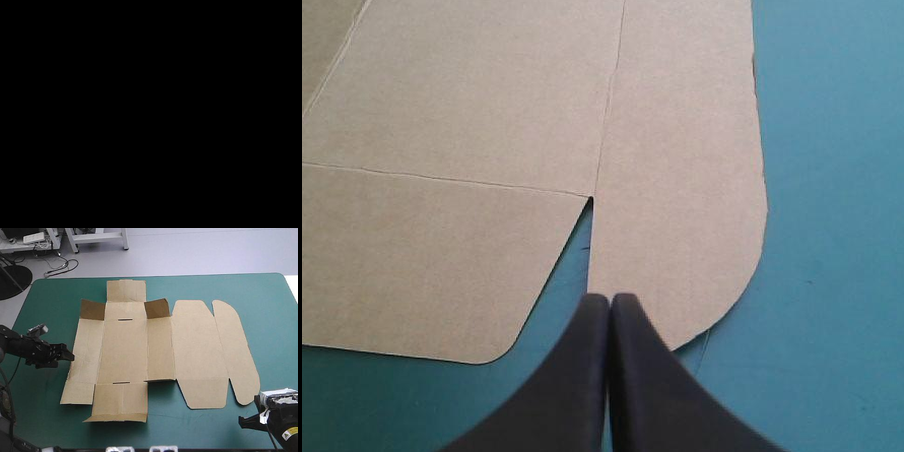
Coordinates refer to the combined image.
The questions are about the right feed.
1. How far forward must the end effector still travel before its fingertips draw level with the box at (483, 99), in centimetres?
21.1
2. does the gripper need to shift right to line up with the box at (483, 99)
No.
